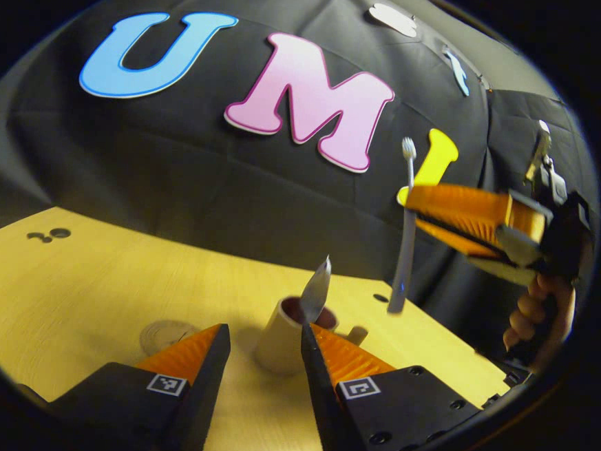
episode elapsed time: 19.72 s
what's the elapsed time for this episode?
The elapsed time is 19.72 s.
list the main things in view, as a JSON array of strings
["table", "cup", "fork", "metal utensil in the cup", "black cloth backdrop", "colored letters", "two grippers with orange fingers", "human hand"]
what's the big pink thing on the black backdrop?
a letter M
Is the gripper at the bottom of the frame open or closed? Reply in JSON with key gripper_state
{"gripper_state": "open"}
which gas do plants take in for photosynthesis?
carbon dioxide
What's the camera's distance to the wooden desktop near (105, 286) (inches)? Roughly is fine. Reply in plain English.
It's roughly 9in from the lens.
